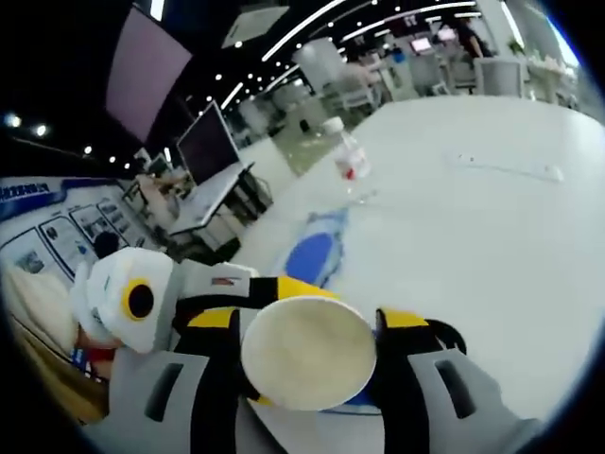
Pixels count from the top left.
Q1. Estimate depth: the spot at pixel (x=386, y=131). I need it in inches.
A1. Roughly 23.5 inches from the viewpoint.

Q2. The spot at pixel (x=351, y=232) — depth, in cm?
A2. Estimated at 35.1 centimetres.

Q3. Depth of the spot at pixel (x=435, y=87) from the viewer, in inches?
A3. I'd estimate 51.8 inches.

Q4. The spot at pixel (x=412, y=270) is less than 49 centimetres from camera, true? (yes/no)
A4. Yes.

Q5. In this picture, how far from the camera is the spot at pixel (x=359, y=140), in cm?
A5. It's roughly 64.8 centimetres from the lens.

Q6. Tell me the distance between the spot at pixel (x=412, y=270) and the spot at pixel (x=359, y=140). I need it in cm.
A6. 54.7 centimetres or so.

